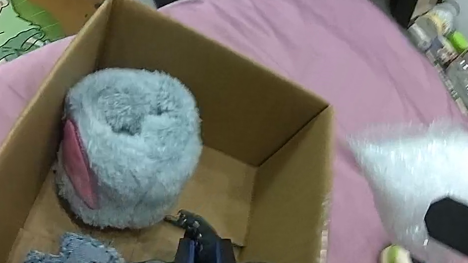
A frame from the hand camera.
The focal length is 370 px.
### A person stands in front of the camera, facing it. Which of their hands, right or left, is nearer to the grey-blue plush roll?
right

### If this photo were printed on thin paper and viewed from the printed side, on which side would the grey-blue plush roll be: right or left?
left

